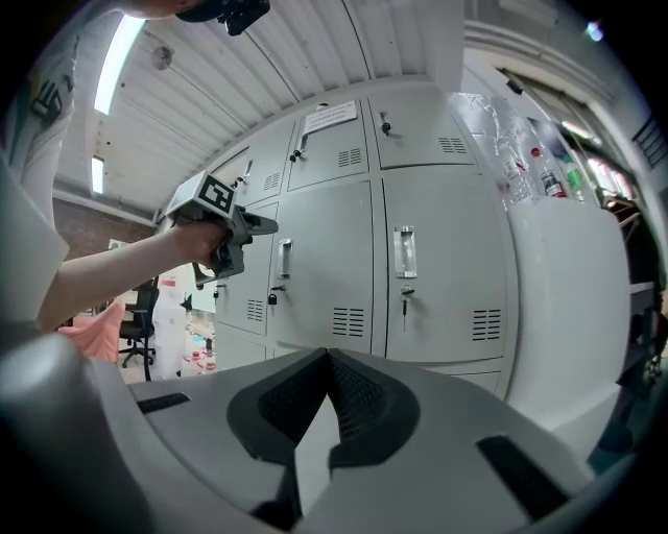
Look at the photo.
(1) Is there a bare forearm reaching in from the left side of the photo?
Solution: Yes, there is.
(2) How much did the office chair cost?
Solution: The photo can't tell me that.
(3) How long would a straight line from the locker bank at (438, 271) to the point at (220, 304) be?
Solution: 68.0cm
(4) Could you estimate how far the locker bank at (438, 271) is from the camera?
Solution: 27.6cm
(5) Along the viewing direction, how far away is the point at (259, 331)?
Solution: 42.5cm
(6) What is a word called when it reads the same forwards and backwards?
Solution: It is called a palindrome, like the word 'level'.
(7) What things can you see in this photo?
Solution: I can see grey metal lockers with keys, an arm holding a gripper device with a black-and-white marker, an office chair, pink cloth, bottles, ceiling lights and black gripper jaws in front.
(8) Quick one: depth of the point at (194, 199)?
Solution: 16.0cm
